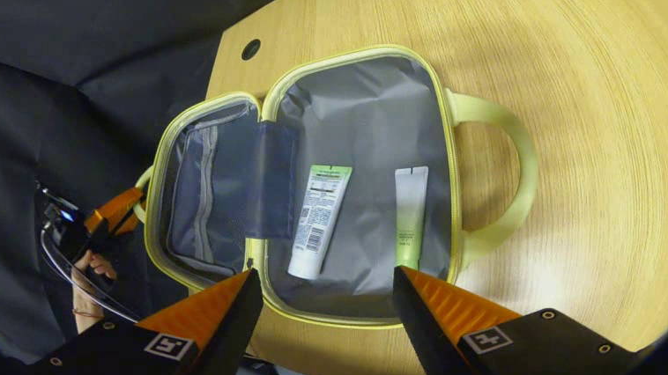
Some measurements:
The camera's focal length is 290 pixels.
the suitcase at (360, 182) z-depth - 0.32 m
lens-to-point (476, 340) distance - 0.07 m
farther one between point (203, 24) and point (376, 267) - point (203, 24)
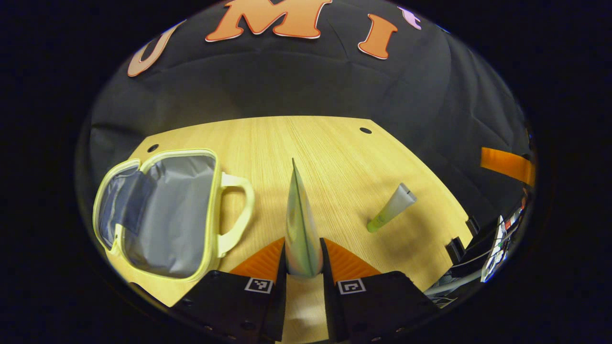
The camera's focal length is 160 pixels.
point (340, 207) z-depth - 0.30 m
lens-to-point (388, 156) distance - 0.48 m
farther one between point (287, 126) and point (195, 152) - point (287, 126)
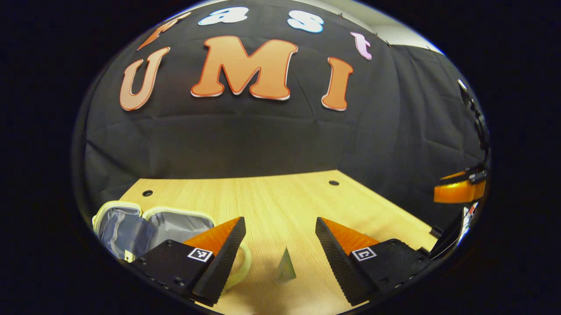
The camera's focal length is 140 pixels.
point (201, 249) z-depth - 0.06 m
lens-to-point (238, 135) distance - 0.54 m
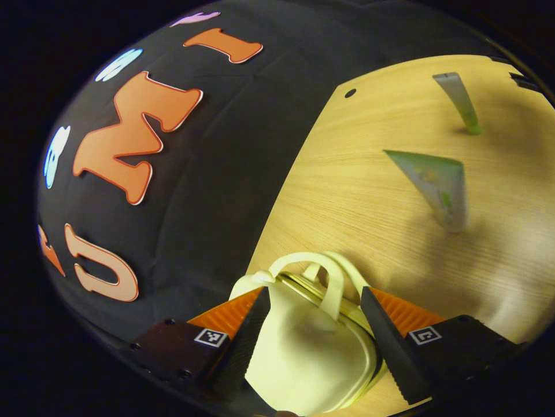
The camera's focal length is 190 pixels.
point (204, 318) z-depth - 0.09 m
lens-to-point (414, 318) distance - 0.07 m
